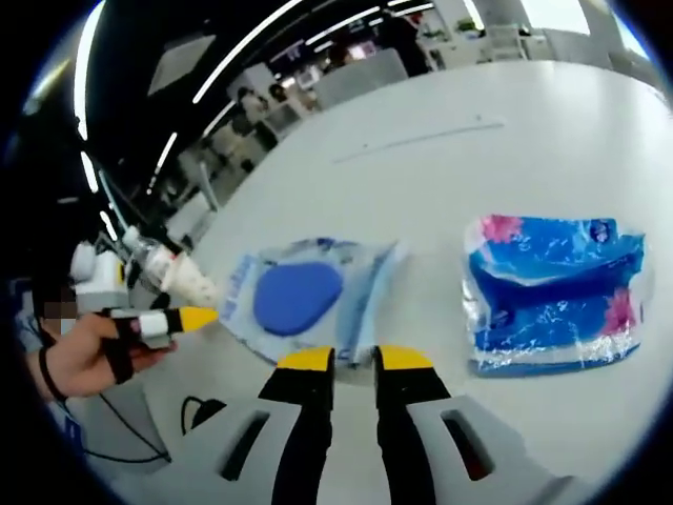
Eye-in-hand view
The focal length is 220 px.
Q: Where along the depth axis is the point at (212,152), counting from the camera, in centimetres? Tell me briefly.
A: From where the picture was taken, the point at (212,152) is about 361.8 centimetres away.
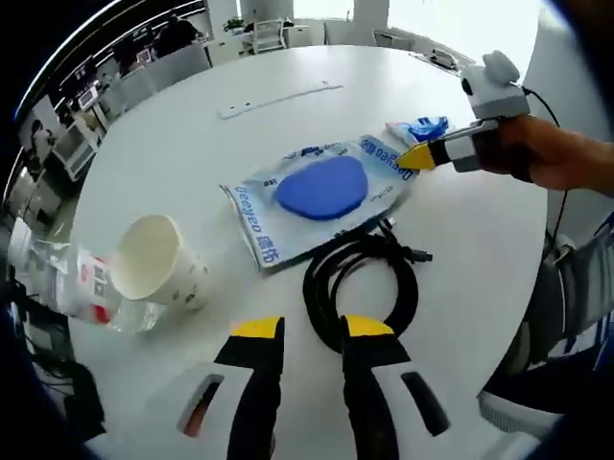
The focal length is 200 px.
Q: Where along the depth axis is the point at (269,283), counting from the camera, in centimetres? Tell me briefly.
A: From where the picture was taken, the point at (269,283) is about 17.5 centimetres away.
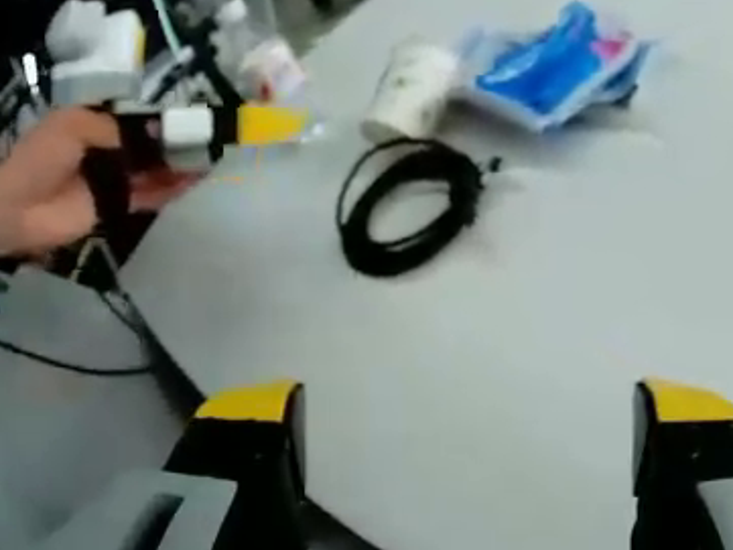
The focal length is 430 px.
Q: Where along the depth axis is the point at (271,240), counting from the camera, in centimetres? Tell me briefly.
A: From where the picture was taken, the point at (271,240) is about 38.3 centimetres away.
